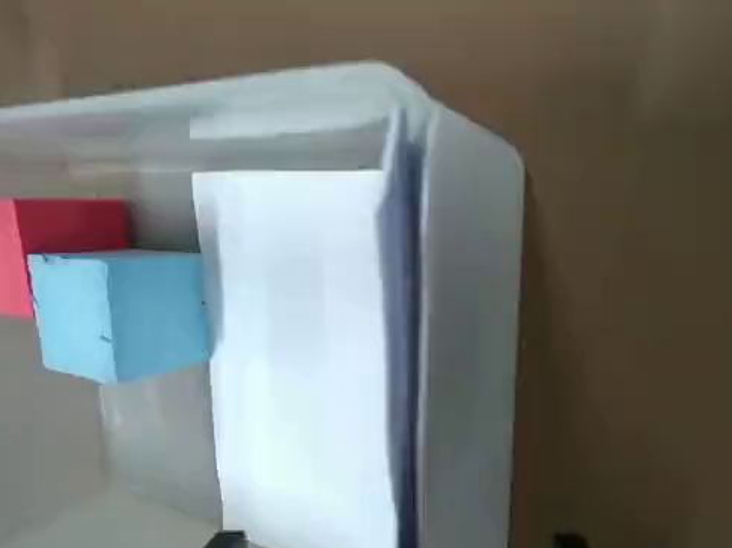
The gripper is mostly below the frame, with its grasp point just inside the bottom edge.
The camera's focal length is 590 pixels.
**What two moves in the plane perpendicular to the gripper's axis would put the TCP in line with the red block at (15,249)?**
left 20.7 cm / up 8.8 cm

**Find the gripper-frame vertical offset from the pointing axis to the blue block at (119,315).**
up 5.5 cm

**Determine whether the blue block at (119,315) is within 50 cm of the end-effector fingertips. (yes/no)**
yes

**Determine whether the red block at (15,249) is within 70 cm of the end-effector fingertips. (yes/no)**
yes

